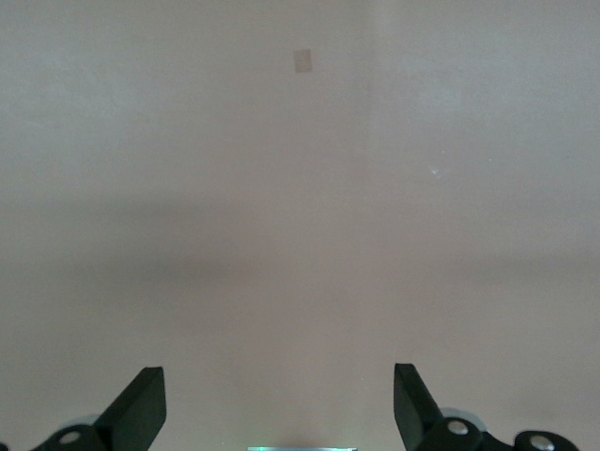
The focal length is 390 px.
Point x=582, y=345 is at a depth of 25.0in.
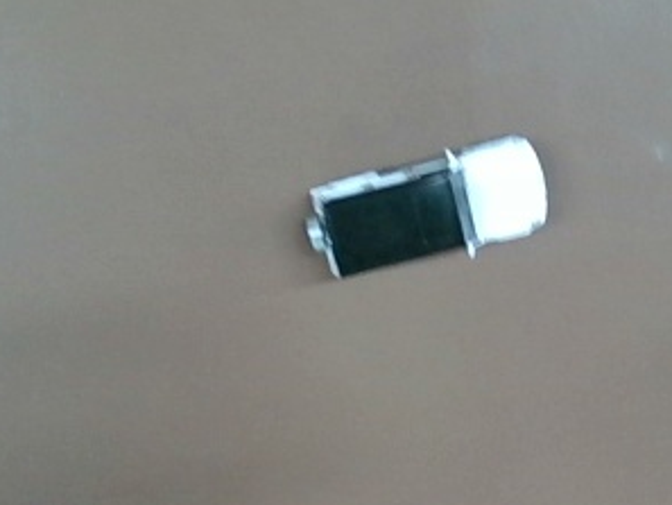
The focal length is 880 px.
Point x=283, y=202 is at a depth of 20.3in.
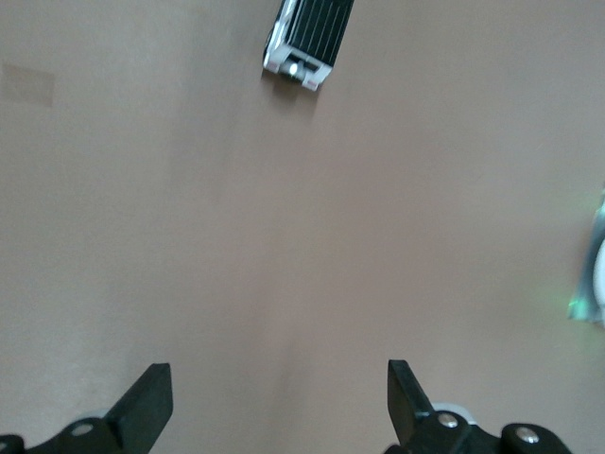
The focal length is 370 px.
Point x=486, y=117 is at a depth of 16.1in.
